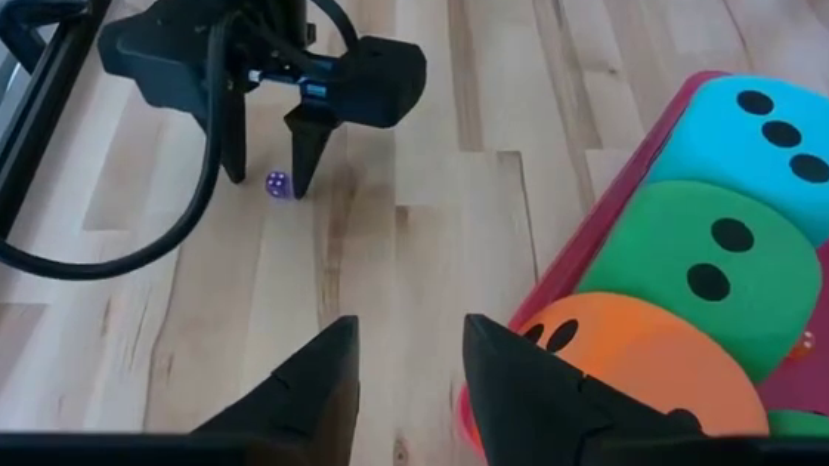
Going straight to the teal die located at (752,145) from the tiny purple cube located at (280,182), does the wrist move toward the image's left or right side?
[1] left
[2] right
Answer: 2
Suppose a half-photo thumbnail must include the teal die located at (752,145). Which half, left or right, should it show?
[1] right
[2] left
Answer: 1
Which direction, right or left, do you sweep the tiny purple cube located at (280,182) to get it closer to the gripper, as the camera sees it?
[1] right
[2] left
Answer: 1
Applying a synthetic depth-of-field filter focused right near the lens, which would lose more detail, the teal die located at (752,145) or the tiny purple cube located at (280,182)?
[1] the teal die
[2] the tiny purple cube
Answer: 2
